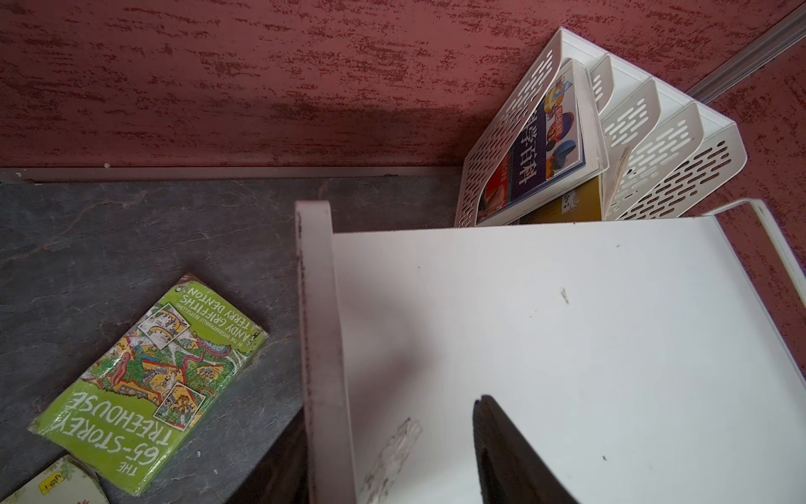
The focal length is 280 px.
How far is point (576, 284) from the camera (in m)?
0.150
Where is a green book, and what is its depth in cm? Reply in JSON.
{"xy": [121, 418], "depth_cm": 31.7}
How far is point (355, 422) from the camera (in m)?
0.099
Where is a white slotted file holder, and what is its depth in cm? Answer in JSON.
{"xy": [689, 128], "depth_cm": 42.2}
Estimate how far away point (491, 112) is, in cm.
51.6
